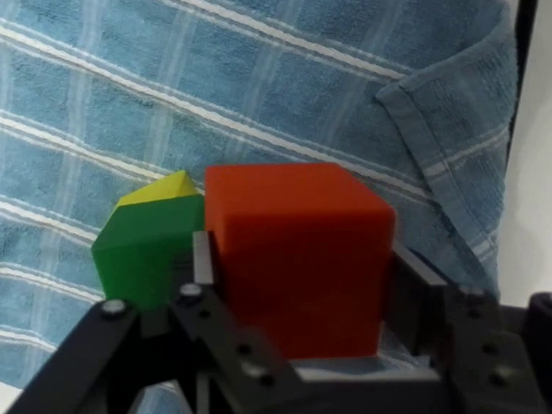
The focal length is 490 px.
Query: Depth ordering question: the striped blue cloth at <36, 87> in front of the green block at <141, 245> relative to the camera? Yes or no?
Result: no
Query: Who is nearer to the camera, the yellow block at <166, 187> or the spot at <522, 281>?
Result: the yellow block at <166, 187>
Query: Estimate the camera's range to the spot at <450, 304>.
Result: 4.8in
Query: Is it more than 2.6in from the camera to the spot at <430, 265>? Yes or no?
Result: yes
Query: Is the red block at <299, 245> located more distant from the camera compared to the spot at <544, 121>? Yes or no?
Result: no
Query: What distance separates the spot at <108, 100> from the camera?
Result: 11.1in
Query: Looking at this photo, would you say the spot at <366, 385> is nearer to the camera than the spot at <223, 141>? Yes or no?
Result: yes
